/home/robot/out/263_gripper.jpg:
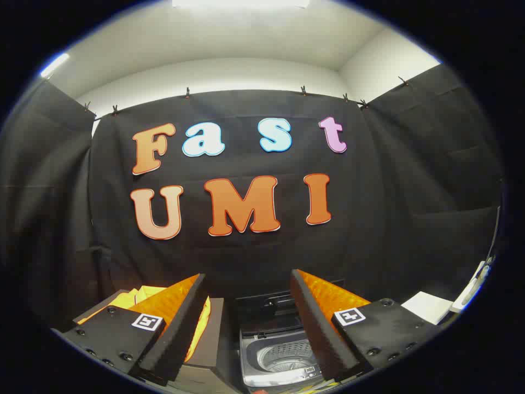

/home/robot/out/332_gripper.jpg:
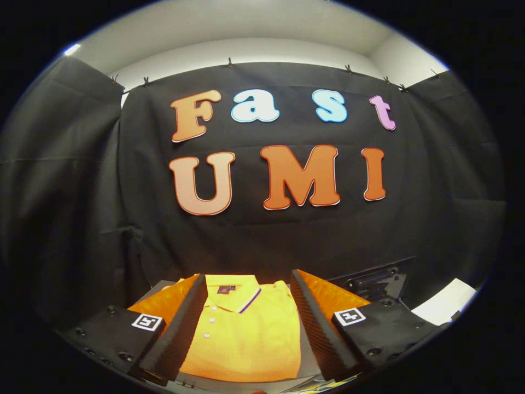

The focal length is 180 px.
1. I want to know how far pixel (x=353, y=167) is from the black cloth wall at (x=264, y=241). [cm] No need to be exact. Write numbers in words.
Sixty-two centimetres
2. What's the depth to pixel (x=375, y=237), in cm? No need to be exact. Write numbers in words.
Eighty-three centimetres
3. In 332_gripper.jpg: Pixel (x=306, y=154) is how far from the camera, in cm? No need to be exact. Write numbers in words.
Seventy-nine centimetres
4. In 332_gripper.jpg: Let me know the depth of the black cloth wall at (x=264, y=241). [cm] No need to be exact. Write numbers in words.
Eighty-one centimetres
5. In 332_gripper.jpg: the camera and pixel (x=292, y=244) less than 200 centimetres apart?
Yes
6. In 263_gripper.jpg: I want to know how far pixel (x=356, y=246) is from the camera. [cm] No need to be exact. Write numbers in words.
One hundred centimetres
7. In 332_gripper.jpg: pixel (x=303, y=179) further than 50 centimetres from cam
Yes
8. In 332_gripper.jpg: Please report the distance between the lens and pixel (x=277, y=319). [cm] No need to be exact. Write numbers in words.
Twenty-six centimetres
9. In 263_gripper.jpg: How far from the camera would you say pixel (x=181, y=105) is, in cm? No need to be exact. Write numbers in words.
Ninety centimetres
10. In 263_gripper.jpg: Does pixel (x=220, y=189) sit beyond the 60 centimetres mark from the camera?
Yes
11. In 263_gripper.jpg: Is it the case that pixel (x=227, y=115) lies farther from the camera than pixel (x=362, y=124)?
No
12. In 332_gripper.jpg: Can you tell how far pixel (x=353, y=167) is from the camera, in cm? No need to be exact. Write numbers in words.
Eighty centimetres
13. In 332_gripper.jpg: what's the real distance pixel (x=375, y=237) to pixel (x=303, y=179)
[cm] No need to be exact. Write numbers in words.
Fifty-nine centimetres
